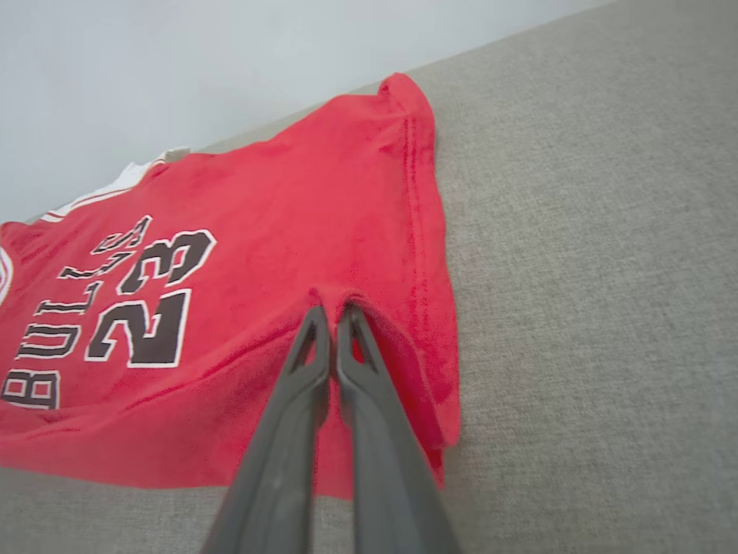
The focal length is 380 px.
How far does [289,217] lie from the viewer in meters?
0.231

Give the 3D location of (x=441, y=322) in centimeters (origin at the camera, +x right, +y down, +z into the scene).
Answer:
(3.1, 1.9, 16.1)

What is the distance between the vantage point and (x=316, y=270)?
7.69 inches

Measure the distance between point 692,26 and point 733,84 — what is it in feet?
0.278

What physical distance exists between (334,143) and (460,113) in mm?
86

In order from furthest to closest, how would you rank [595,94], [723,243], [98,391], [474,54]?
[474,54] > [595,94] > [98,391] > [723,243]

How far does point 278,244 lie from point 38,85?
584 mm

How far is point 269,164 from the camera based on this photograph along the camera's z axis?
0.280 metres

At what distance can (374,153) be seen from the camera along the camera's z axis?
0.232 metres

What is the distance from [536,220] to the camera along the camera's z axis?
18.2 cm

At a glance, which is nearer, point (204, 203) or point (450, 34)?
point (204, 203)

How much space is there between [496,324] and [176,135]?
0.595 metres

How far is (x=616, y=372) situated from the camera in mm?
132

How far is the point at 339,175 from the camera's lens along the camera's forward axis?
236mm

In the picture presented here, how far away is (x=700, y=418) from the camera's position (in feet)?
0.387

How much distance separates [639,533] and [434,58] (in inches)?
20.86

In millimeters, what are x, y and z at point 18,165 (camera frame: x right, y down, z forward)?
(-603, -193, 610)

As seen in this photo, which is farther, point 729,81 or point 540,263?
point 729,81

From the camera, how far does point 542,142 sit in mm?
216

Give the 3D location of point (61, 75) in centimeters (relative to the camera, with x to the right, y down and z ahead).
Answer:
(-43.3, -28.6, 51.2)

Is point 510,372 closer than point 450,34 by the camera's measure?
Yes

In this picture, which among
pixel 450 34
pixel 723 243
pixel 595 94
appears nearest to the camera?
pixel 723 243

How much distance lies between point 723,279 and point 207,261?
0.245 meters
